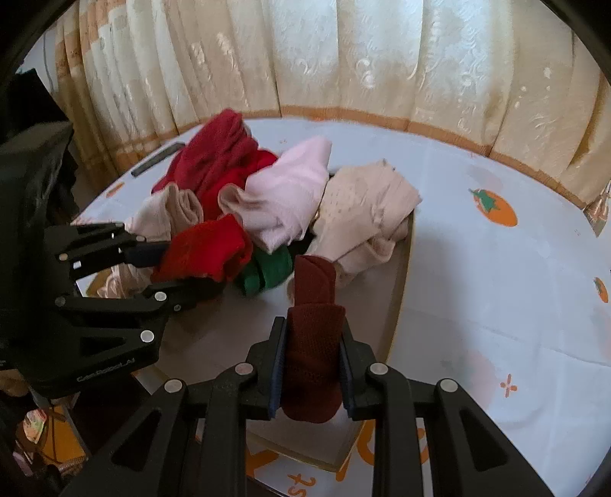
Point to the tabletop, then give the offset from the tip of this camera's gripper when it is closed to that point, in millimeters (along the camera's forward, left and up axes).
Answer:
(497, 268), offset (56, -194, 31)

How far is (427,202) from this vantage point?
10.08 inches

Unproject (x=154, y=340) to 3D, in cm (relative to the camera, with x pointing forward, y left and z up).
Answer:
(8.7, 7.1, -3.6)

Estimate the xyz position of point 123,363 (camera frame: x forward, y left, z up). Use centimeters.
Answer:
(7.1, 8.0, -4.3)

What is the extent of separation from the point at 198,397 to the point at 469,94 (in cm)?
53.1

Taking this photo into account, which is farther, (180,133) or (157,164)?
(180,133)

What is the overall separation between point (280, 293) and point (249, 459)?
0.134 metres

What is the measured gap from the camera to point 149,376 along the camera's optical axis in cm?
14.8

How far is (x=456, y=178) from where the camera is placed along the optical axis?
0.290 metres

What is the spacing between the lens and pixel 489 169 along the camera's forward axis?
1.027 ft

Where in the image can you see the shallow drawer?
(401, 268)

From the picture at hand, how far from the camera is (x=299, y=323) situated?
0.102 meters

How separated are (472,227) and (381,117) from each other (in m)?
0.331

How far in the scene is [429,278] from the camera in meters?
0.190

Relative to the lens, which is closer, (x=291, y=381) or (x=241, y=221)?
(x=291, y=381)

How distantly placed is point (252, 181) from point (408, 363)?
189 millimetres

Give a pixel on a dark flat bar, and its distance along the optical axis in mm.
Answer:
[157, 158], 470 mm

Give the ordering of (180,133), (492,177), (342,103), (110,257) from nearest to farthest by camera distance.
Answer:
(110,257) → (492,177) → (342,103) → (180,133)

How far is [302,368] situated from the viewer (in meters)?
0.091

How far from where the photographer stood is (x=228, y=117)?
20.6 cm
